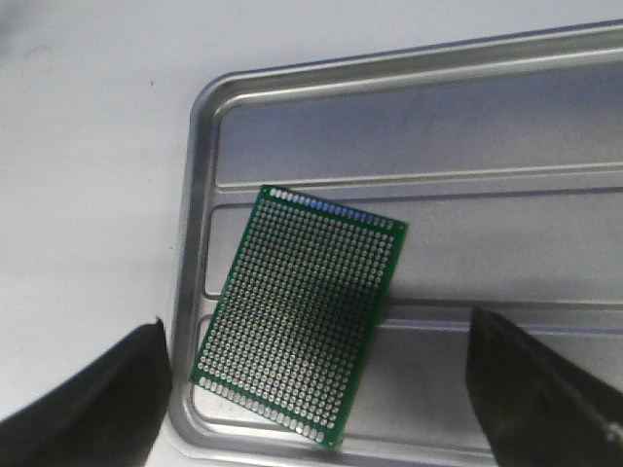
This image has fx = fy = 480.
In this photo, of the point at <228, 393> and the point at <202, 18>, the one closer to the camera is the point at <228, 393>.
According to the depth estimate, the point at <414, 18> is 20cm from the camera.
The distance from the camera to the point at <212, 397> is 18cm.
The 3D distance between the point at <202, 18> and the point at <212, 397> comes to 17cm.
